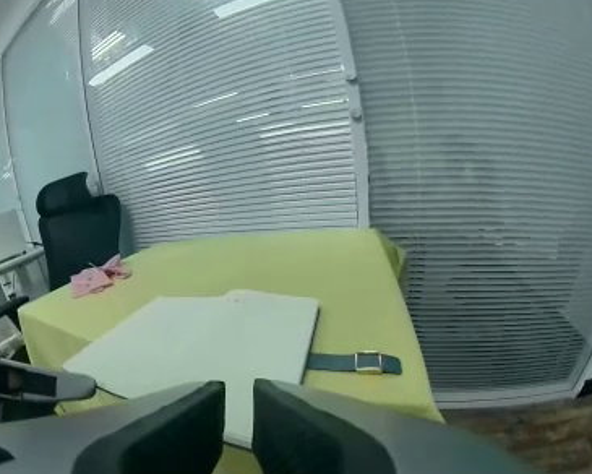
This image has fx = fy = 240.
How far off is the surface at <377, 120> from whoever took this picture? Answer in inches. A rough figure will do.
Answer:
26 inches
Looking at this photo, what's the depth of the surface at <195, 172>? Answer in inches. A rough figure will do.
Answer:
31 inches
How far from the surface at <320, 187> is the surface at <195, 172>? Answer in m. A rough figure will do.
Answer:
0.42 metres
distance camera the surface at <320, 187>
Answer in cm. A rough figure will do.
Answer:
73 centimetres
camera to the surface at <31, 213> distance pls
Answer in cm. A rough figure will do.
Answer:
105 centimetres
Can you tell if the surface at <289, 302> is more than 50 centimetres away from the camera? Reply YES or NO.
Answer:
NO
